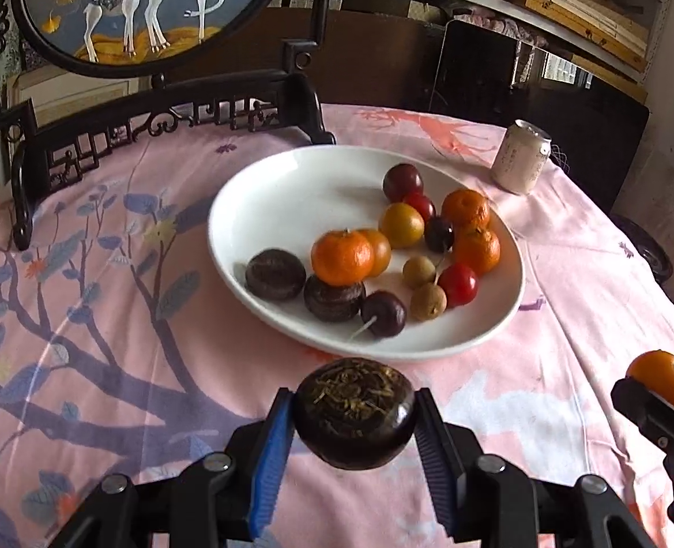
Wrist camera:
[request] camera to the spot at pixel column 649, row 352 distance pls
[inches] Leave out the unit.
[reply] 4.7
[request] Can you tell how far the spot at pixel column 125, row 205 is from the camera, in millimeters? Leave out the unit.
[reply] 307
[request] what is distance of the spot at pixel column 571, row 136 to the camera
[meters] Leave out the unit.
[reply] 1.293
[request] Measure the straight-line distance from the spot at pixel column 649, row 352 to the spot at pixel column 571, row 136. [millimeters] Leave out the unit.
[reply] 1643
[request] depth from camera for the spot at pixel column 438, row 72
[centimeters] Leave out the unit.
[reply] 94.1
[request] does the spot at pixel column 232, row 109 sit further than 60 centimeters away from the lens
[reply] No
